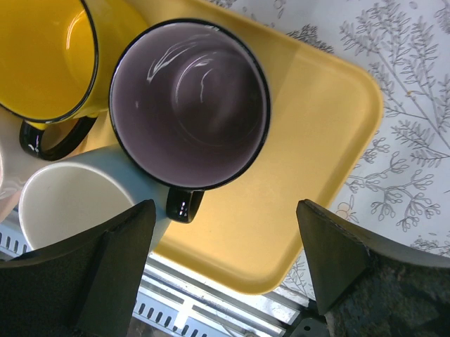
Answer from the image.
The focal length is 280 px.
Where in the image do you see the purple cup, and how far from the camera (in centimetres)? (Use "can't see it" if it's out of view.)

[190, 105], 21cm

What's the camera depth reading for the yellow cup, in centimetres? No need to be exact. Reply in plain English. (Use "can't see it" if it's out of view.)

The depth of the yellow cup is 21cm.

